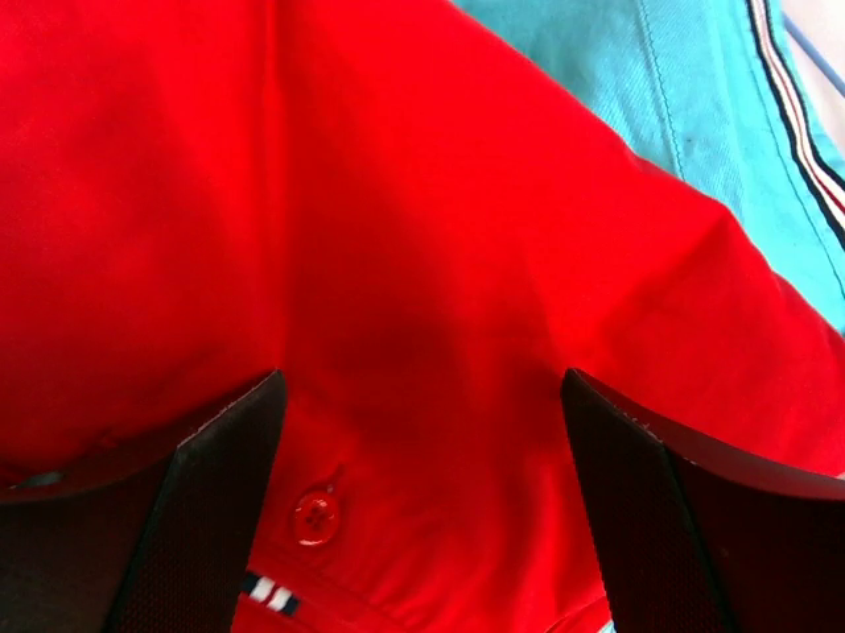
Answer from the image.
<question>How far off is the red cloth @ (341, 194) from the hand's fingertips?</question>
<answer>~57 mm</answer>
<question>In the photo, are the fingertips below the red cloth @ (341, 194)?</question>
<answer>yes</answer>
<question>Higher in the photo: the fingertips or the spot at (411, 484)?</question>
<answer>the fingertips</answer>
